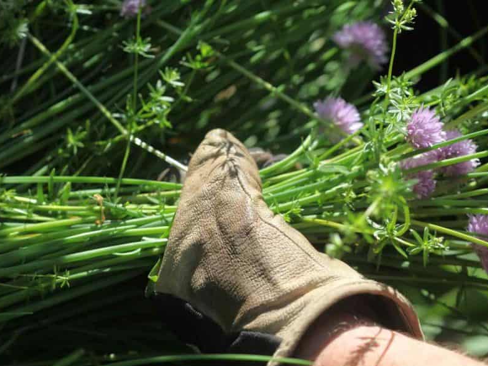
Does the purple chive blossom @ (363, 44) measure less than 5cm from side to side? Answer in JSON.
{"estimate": true}
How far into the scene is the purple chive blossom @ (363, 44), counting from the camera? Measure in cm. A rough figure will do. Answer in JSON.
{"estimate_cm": 61}
